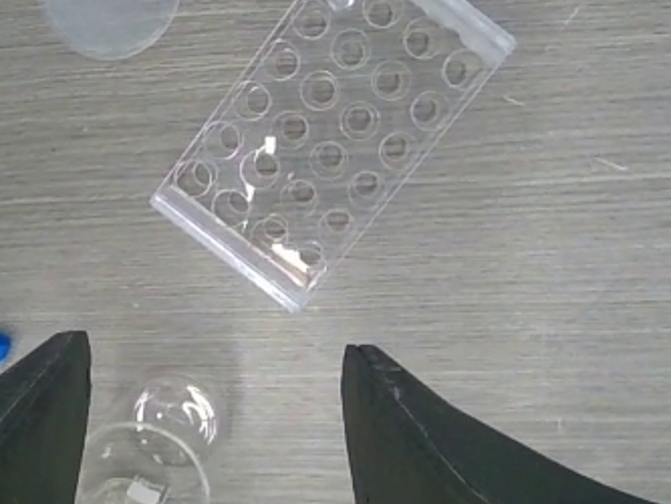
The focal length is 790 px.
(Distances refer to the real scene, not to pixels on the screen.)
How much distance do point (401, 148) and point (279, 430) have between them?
13.8 centimetres

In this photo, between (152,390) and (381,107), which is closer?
(381,107)

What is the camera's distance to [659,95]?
33.5 centimetres

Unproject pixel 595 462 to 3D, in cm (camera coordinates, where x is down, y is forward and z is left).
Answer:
(9.3, 36.3, -11.3)

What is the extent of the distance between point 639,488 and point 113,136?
0.279 meters

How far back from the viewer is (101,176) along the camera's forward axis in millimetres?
342

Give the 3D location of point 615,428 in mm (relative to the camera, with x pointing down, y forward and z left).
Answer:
(77, 360, -121)

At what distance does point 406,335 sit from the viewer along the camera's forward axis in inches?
13.93

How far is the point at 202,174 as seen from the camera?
34.1 cm

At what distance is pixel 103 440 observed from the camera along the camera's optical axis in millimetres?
364

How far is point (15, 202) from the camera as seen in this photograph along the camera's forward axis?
344 mm

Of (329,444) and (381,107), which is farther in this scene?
(329,444)

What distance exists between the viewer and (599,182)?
0.341 metres

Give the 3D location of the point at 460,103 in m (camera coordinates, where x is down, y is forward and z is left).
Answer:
(-0.061, 0.336, -0.050)

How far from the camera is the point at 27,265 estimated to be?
0.350 meters

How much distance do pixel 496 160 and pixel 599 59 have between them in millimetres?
55

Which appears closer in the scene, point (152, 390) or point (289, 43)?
point (289, 43)

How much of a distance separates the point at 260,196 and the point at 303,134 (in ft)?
0.106

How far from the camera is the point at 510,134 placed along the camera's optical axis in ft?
1.109

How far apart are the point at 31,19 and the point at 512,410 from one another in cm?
27.2

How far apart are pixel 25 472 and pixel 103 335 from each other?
0.869 ft
